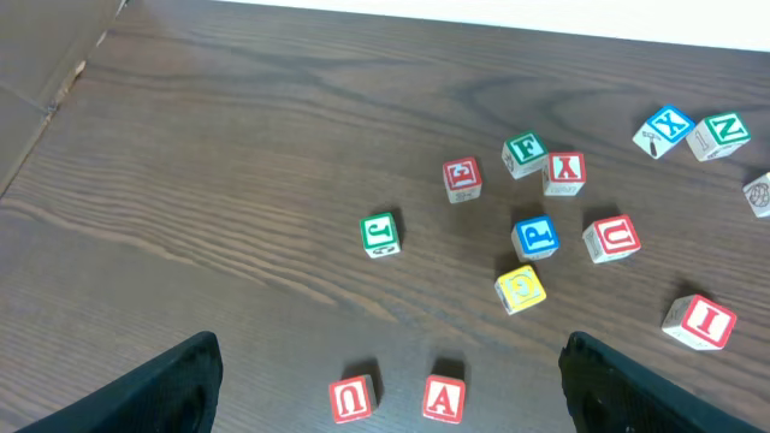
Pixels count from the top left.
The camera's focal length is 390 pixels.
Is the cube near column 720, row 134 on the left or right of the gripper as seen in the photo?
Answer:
right
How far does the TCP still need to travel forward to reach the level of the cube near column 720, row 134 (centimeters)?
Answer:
26.7
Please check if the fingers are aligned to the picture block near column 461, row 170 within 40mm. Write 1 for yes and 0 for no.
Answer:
0
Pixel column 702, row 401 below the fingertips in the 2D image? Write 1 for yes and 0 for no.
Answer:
1
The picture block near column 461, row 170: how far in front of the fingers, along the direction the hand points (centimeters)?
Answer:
27.6
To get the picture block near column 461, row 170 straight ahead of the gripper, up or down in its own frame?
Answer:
down
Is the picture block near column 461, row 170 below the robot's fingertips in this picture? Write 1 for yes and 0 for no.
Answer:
0
